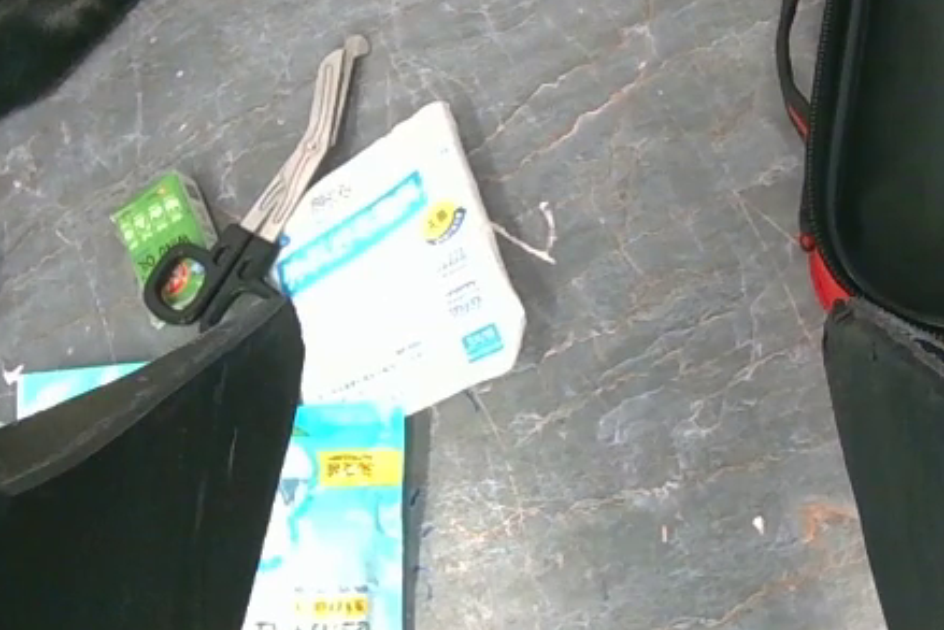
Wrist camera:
For the fingers to line up with the scissors, the hand should shift 13.6 cm to the left.
The forward offset of the scissors from the gripper's fingertips along the tool axis is 13.7 cm.
